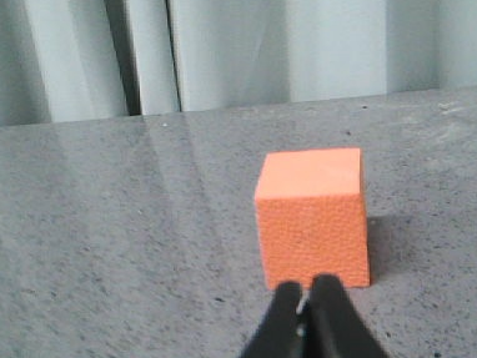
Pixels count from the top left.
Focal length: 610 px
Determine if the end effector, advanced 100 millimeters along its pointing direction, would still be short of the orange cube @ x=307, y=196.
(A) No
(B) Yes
B
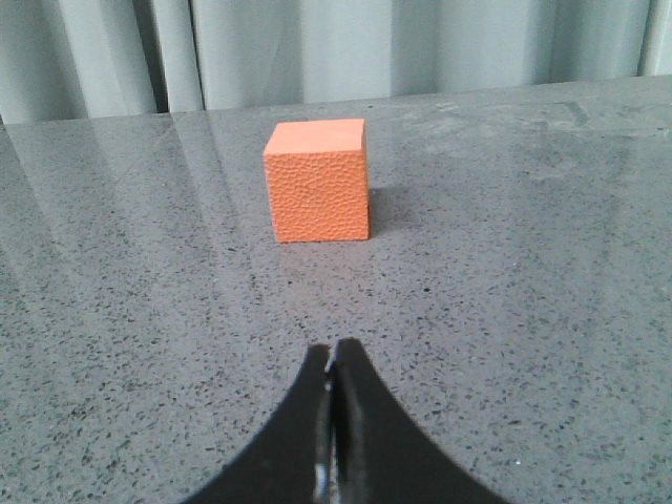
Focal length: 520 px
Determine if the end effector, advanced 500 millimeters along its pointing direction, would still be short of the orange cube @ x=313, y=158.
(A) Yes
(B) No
B
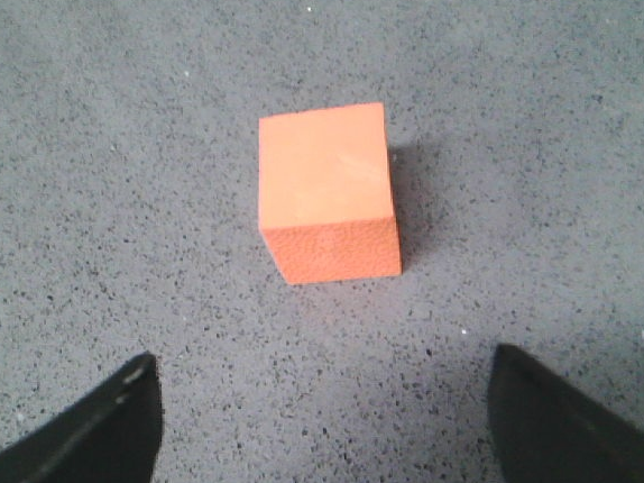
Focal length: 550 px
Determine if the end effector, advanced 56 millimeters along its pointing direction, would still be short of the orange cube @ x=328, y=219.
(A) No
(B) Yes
B
